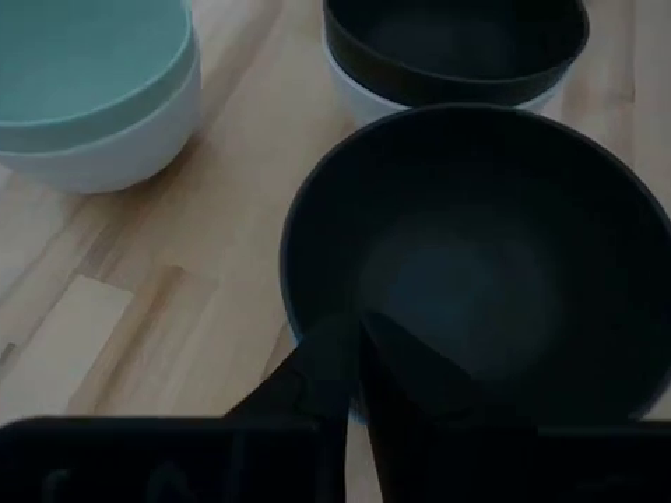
Determine how far the end effector tips are from the black bowl seen at column 474, row 228. I need it in inches.
Answer:
5.8 inches
What's the fingertip-to-target distance if the target is the mint green round bowl seen at column 42, row 71, in inches?
Answer:
12.4 inches
